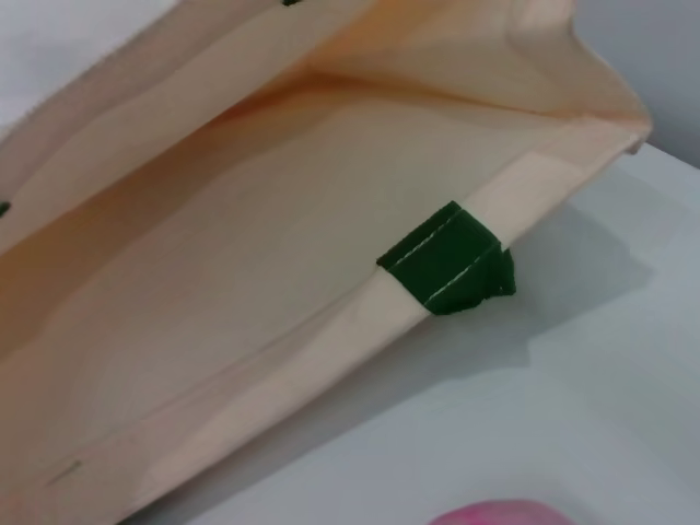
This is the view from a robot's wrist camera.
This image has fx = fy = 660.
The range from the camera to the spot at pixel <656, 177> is 34.5 cm.
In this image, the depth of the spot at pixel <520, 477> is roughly 23.7 cm.
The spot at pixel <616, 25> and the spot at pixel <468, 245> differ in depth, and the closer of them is the spot at pixel <468, 245>.
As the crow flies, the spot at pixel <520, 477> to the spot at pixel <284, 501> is 8.4 cm.
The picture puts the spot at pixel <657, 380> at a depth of 26.1 cm.
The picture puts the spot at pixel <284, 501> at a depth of 23.9 cm.
